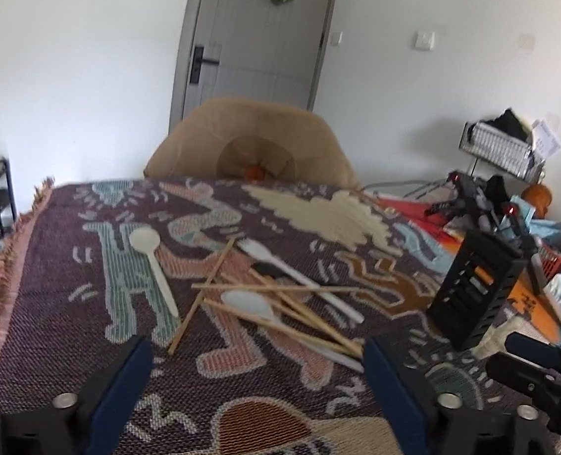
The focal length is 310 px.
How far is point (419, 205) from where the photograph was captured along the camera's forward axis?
78.3 centimetres

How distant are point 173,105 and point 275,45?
0.689 metres

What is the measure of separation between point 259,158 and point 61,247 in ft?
1.954

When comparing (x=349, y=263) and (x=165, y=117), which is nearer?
(x=349, y=263)

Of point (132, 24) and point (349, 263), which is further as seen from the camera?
point (132, 24)

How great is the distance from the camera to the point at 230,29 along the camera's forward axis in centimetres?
142.8

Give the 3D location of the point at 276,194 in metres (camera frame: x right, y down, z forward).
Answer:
(-0.008, -0.064, 0.587)

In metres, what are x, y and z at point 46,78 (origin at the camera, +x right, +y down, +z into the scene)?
(-1.198, -0.834, 1.111)

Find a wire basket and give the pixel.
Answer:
(499, 148)

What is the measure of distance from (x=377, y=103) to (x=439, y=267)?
1111mm

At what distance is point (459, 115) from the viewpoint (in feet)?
3.056

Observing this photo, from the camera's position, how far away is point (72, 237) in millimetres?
319

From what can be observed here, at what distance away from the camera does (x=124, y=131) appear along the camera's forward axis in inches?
57.85

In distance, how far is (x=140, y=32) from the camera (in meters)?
1.239

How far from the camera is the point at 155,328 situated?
0.234 m

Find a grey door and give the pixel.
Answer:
[254,24]

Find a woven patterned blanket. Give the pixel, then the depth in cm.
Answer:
[66,376], 16.6 cm

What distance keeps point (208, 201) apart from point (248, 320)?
273 mm

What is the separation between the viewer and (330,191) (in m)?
0.676

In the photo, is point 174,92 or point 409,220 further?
point 174,92
